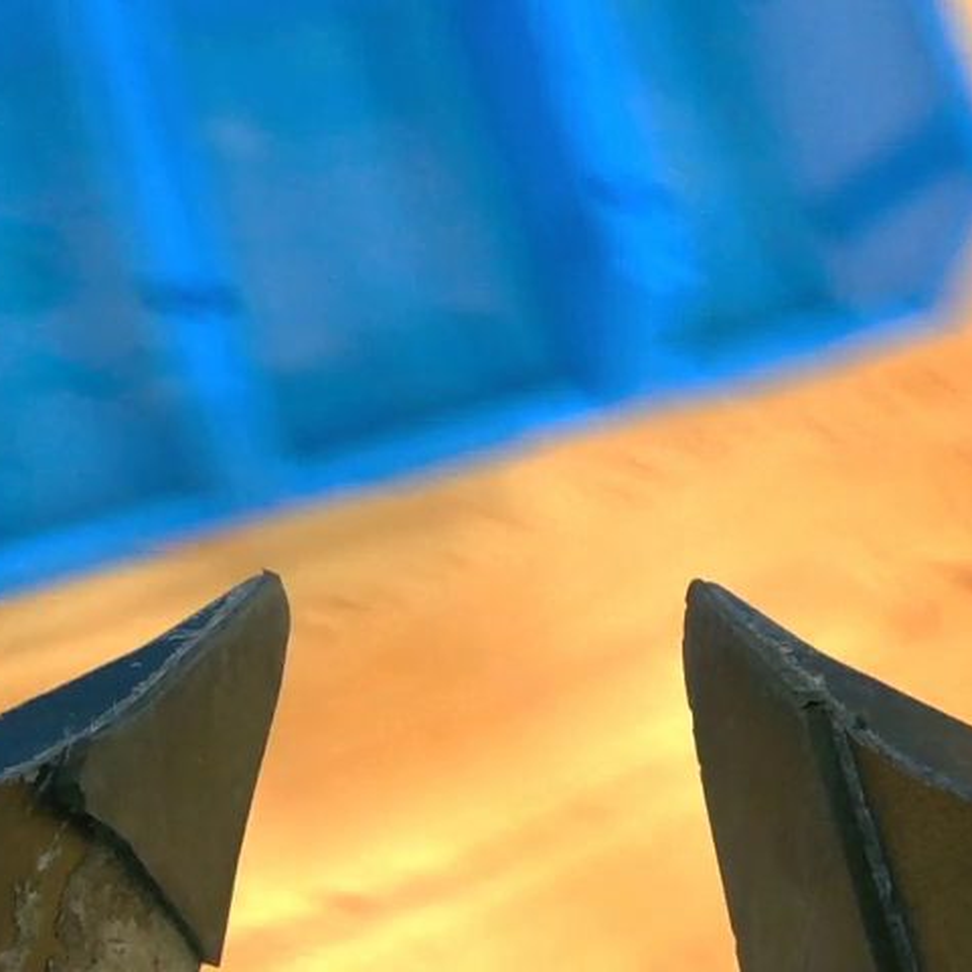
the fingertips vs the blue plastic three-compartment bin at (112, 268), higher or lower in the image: lower
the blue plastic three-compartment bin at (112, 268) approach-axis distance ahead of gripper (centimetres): 24
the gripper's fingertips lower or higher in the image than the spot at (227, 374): lower
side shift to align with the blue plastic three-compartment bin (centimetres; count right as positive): -16
